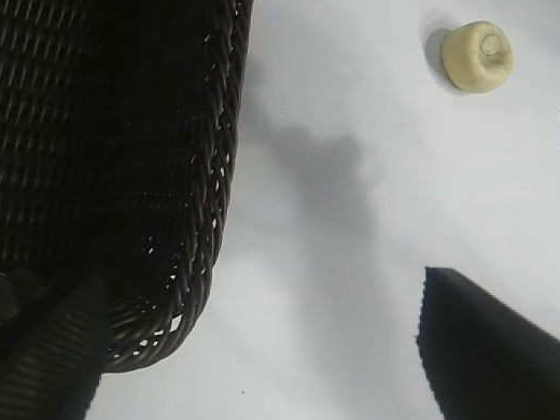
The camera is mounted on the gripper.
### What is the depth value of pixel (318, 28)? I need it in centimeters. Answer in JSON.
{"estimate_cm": 46}

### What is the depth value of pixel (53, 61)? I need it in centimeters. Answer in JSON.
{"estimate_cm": 34}

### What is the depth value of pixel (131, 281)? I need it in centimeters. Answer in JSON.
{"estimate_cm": 30}

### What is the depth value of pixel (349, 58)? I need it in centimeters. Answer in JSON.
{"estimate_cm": 47}

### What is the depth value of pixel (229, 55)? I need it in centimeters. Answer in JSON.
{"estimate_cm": 28}

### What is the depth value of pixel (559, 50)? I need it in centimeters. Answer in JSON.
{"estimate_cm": 62}

